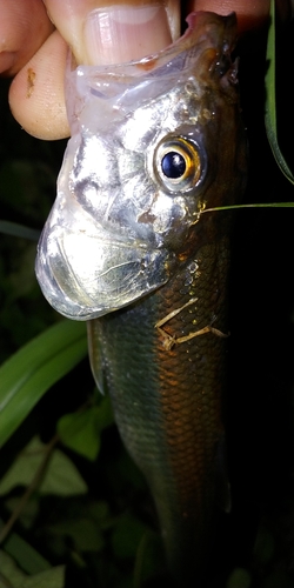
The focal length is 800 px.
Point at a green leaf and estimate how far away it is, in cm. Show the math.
Position in the image: (86, 428)
Edge pixels: (69, 448), (109, 400)
Size in the image = √((109 − 69)² + (448 − 400)²) = 62 px
Real size ≈ 1.6 cm
Distance = focal length × real size ÷ size in the image = 800 × 1.6 ÷ 62 = 20.6 cm
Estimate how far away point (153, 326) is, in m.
0.139
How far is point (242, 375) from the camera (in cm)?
23.5
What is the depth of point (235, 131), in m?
0.125
